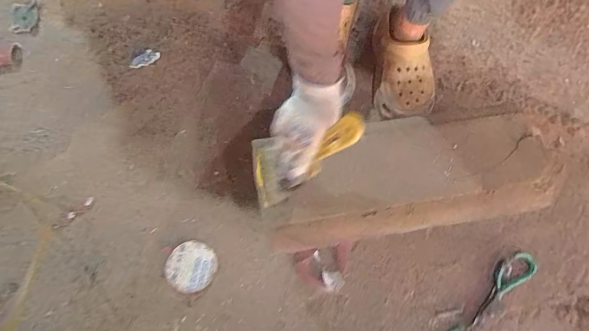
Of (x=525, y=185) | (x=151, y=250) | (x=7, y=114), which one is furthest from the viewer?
(x=7, y=114)

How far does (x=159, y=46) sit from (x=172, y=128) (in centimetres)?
20.8

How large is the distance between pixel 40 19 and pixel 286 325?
33.64 inches

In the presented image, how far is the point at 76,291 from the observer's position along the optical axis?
62.4 cm

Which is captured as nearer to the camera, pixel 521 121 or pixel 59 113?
pixel 521 121

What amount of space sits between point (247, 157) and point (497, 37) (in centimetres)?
60.9

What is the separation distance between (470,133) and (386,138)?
14.0 centimetres

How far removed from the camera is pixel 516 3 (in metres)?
0.808

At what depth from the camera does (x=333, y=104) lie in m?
0.490

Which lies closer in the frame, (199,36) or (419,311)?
(419,311)

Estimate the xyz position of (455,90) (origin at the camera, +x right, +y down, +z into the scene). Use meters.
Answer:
(0.342, -0.159, 0.754)

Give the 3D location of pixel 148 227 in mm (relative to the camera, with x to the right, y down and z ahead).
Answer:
(-269, 115, 655)

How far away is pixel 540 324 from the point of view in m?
0.617

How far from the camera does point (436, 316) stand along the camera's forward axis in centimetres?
62.1

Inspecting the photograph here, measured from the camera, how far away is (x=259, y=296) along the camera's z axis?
62.4cm

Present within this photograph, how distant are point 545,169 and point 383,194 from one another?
0.273m

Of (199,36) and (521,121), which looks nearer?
(521,121)

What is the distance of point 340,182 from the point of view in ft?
1.900

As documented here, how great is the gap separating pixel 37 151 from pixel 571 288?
1.046 m

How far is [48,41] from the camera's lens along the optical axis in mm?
796

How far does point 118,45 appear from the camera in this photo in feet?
2.603

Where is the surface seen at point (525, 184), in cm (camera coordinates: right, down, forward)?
(37.6, 3.0, 57.8)

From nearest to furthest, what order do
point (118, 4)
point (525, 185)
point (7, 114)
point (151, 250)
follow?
point (525, 185)
point (151, 250)
point (7, 114)
point (118, 4)
